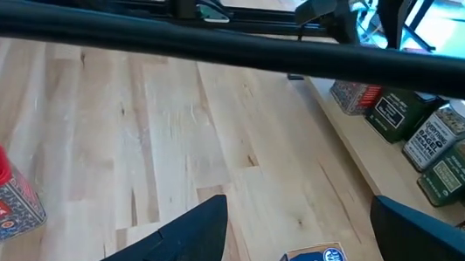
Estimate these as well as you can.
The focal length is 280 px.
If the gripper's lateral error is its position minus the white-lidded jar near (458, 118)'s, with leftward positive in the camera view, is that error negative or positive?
positive
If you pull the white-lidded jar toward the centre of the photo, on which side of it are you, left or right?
left
